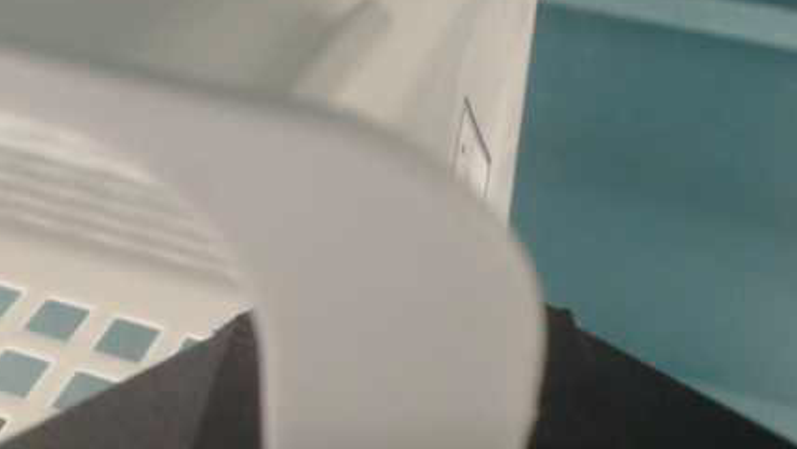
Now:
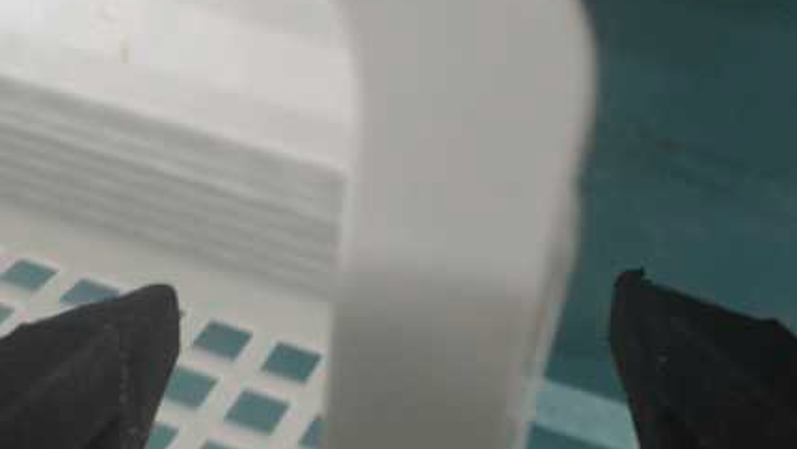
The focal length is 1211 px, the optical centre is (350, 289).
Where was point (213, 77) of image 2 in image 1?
out of view
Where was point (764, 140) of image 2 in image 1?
out of view
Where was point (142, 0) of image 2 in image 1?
out of view
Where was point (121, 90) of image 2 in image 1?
out of view
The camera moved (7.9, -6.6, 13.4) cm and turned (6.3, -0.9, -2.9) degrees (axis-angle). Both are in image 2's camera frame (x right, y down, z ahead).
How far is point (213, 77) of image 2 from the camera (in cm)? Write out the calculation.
In image 1: out of view, so can't triangulate
Depth ≈ 23.5 cm
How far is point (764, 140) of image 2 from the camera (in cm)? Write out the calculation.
In image 1: out of view, so can't triangulate
Depth ≈ 20.6 cm
